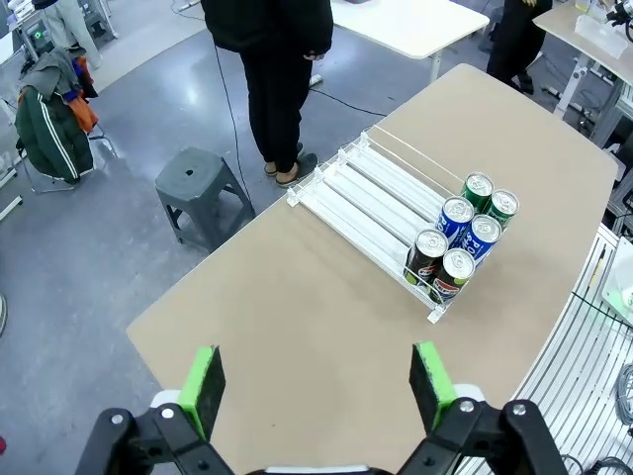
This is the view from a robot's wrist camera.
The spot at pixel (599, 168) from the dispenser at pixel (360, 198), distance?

70.7 cm

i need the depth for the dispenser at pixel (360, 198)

71.9 cm

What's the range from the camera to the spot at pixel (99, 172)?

199.6 cm

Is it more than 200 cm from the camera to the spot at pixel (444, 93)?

Nope

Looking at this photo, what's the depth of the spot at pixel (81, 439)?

120.4 cm

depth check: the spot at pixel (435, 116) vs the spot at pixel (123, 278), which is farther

The spot at pixel (123, 278)

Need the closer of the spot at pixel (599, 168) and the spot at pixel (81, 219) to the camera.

The spot at pixel (599, 168)

